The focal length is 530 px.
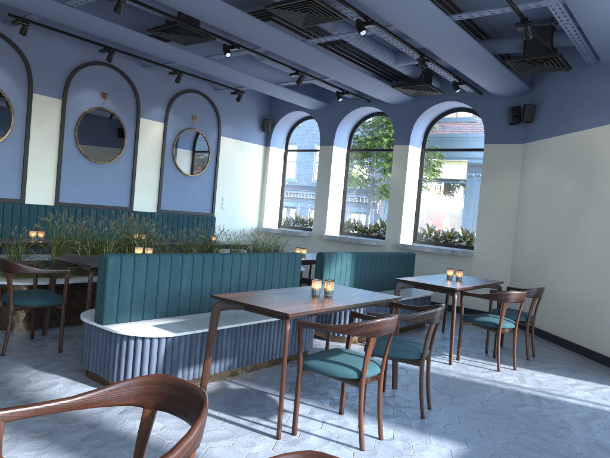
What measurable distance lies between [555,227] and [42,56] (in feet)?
24.1

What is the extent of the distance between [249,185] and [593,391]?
24.5 feet

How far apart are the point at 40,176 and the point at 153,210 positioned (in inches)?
78.1

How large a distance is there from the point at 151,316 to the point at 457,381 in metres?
2.70

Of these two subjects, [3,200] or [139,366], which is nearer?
[139,366]

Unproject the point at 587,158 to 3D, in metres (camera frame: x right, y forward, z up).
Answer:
(3.41, 6.39, 0.85)

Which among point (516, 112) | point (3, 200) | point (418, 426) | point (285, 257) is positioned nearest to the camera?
point (418, 426)

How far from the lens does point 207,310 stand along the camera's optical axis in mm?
4466

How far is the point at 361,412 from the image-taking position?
312 cm

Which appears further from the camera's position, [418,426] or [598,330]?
[598,330]

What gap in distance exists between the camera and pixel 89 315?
13.1 ft

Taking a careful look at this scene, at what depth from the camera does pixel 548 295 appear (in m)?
6.94

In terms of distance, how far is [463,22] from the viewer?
6384 mm

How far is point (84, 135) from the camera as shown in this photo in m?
7.92

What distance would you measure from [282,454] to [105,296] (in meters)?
2.77

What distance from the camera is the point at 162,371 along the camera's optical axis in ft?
12.1

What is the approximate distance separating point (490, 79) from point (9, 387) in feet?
21.3

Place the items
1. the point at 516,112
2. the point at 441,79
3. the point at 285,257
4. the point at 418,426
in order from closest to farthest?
the point at 418,426
the point at 285,257
the point at 516,112
the point at 441,79

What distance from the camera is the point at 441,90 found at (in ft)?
28.5

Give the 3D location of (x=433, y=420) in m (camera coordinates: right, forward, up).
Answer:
(0.90, 3.69, -1.34)

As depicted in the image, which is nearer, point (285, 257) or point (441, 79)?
point (285, 257)

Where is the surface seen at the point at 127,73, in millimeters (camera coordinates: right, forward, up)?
(-2828, 8403, 2468)

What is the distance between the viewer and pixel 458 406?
403cm
